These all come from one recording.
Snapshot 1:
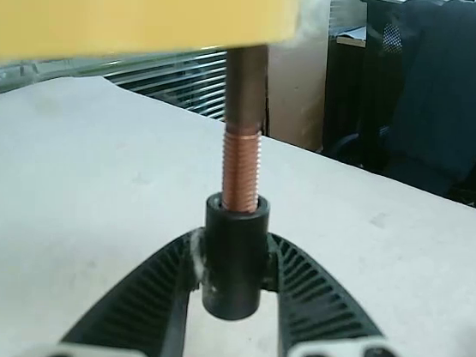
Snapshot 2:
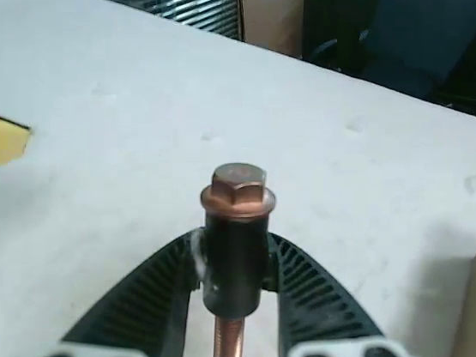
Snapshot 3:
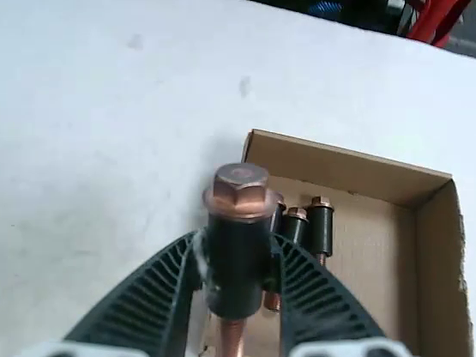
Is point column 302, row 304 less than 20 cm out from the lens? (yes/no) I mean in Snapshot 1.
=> Yes.
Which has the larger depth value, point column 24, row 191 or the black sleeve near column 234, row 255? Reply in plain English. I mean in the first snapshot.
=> For point column 24, row 191 versus the black sleeve near column 234, row 255, the deeper object is point column 24, row 191.
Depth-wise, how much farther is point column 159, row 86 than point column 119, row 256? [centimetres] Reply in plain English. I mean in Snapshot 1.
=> Subtracting the depth of point column 119, row 256 from that of point column 159, row 86 gives 61.1 cm.
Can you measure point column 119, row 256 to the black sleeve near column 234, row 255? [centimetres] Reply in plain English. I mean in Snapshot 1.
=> From point column 119, row 256 to the black sleeve near column 234, row 255 it is 22.6 cm.
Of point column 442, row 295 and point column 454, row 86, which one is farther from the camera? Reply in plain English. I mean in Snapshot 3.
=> Between point column 454, row 86 and point column 442, row 295, the greater distance from the camera belongs to point column 454, row 86.
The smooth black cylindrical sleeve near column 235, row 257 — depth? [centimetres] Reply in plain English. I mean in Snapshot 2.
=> From where the picture was taken, the smooth black cylindrical sleeve near column 235, row 257 is about 11.5 cm away.
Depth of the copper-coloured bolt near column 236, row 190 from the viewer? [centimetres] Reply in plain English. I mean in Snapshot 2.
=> The estimated depth of the copper-coloured bolt near column 236, row 190 from the camera is 10.6 cm.
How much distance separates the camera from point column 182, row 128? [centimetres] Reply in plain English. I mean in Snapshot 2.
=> The camera is separated from point column 182, row 128 by 35.8 cm.
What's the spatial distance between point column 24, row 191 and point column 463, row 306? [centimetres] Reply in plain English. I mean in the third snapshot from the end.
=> The distance from point column 24, row 191 to point column 463, row 306 is 40.4 cm.
